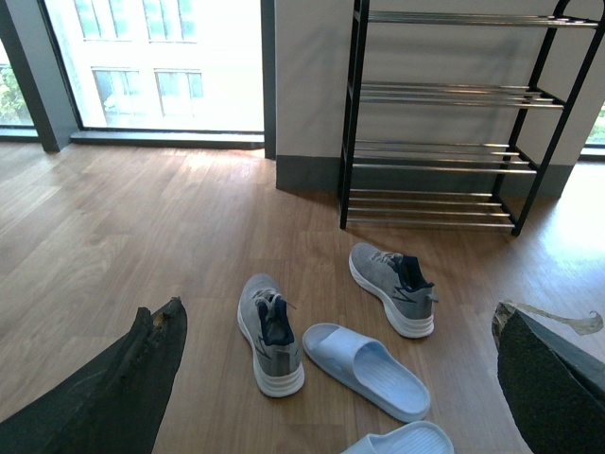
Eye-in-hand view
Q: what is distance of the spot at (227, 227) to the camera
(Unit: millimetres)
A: 1045 millimetres.
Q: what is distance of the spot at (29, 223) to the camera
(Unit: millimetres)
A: 1061 millimetres.
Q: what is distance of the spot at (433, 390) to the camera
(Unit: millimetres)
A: 654 millimetres.
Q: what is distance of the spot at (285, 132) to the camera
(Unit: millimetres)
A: 1190 millimetres.
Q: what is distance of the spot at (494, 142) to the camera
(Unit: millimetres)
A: 1173 millimetres.
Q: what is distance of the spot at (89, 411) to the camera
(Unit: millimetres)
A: 63 millimetres.
